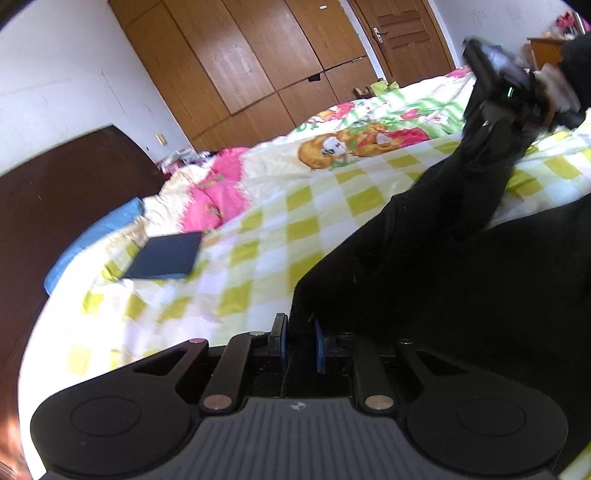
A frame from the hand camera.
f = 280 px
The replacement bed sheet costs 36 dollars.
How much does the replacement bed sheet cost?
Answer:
The replacement bed sheet costs 36 dollars.
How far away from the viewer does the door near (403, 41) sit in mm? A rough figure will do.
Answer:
1950 mm
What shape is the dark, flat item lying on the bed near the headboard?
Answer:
It is roughly rectangular.
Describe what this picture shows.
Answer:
A black gripper holds dark fabric in front of a bed with a checked sheet, bright bedding and a dark headboard, with wooden cupboards and a door behind it.
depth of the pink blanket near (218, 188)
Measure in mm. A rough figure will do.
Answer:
775 mm
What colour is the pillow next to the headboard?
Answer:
The pillow next to the headboard is blue.
